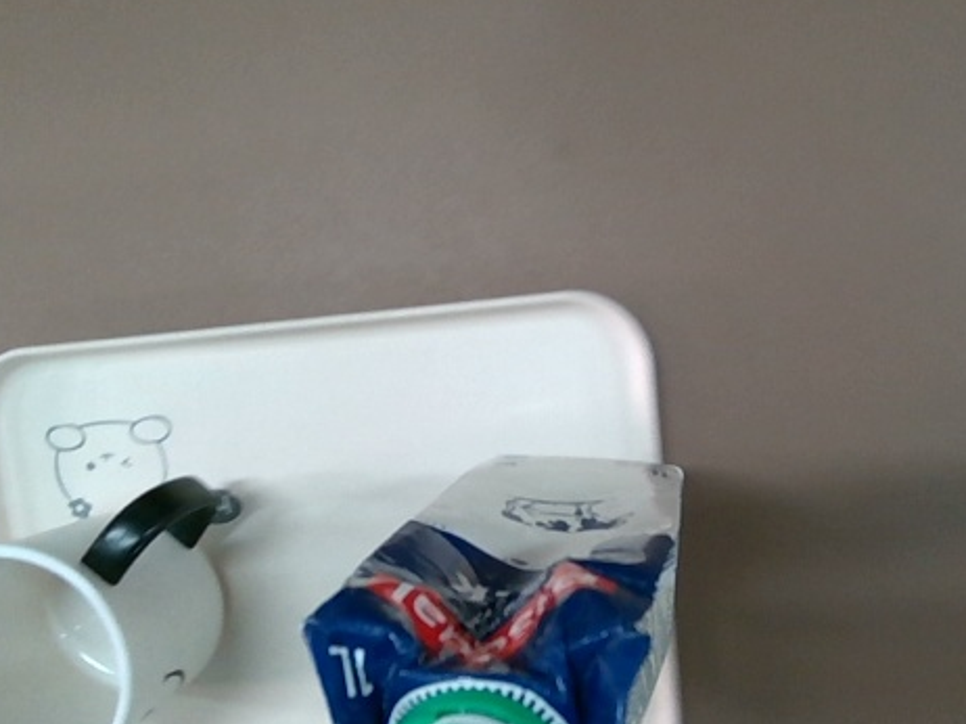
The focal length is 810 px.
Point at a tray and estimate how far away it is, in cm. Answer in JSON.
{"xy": [335, 423], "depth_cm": 36.0}
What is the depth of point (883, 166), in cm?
33.5
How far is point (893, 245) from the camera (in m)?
0.338
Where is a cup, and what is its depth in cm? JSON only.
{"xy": [24, 653], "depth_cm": 33.8}
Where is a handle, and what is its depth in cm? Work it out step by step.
Position in the image: (180, 507)
Edge pixels: (82, 563), (224, 491)
Apparent size = √((224 - 82)² + (563 - 491)²) = 159 px
Actual size ≈ 6.1 cm
Distance from the camera = focal length × actual size / apparent size = 810 × 6.1 / 159 = 31.1 cm
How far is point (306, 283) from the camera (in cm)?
35.7
